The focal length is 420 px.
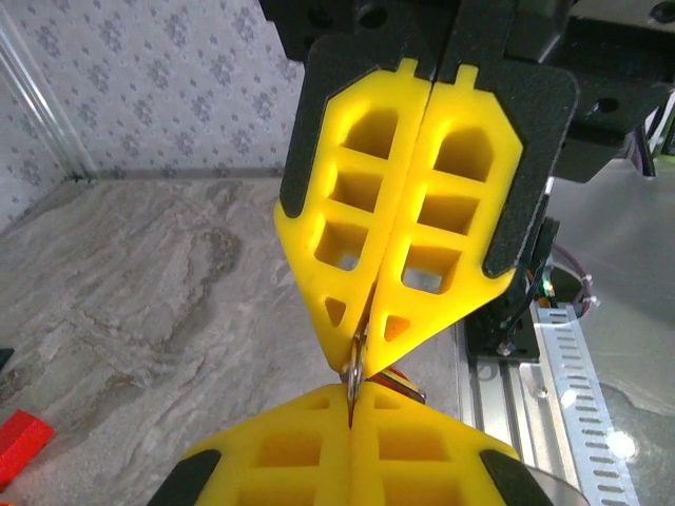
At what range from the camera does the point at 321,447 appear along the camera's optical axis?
0.221 feet

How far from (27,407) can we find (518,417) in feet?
1.62

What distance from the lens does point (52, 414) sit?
420mm

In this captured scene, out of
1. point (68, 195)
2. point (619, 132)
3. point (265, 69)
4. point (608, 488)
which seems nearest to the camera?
point (619, 132)

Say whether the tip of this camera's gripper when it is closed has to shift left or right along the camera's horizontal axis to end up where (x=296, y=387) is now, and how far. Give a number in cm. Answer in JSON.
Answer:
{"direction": "left", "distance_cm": 4.7}

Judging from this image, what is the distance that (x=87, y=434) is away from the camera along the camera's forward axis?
1.312 feet

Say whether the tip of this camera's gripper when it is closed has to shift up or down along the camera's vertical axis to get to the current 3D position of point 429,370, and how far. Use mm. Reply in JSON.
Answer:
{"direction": "down", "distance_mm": 83}

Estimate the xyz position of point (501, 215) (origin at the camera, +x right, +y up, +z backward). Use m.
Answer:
(0.031, 0.007, -0.081)

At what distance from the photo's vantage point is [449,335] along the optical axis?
444 mm

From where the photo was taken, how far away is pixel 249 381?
1.401ft

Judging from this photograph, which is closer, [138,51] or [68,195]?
[138,51]

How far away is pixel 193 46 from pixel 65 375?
520mm

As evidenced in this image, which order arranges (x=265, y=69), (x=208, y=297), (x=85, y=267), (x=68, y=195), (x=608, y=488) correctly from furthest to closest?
(x=68, y=195) → (x=265, y=69) → (x=85, y=267) → (x=208, y=297) → (x=608, y=488)

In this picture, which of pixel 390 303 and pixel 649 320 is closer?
pixel 390 303

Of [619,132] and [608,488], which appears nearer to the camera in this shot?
[619,132]

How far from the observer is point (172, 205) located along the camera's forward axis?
2.260 ft

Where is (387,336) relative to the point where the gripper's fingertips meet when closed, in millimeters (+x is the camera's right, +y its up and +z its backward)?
(8, 17, 4)

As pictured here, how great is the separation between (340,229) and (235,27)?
0.66m

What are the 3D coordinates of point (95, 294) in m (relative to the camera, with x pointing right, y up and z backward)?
(-0.329, -0.055, -0.546)

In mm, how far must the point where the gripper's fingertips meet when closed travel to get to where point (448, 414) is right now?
323

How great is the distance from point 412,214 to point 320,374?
368 millimetres

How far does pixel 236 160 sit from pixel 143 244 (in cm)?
26.2

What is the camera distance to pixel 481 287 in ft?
0.27

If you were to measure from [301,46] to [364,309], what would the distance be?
0.08 m

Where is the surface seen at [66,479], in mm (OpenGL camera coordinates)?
(-250, -204, -370)

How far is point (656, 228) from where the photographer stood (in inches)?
20.90

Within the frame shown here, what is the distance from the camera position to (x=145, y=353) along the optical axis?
466mm
